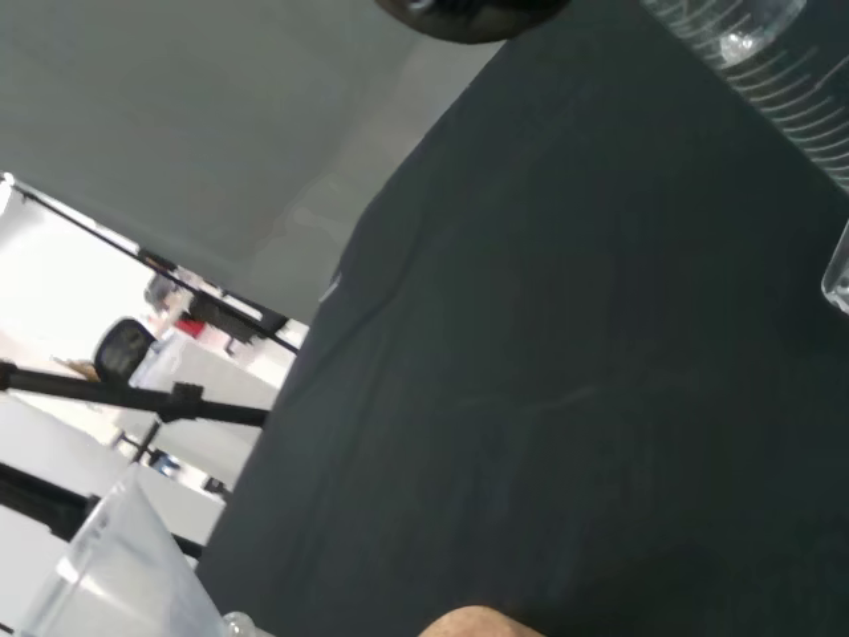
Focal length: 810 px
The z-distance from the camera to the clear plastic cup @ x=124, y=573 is 158 millimetres.
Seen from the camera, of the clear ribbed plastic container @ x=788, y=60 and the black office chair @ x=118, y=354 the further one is the black office chair.
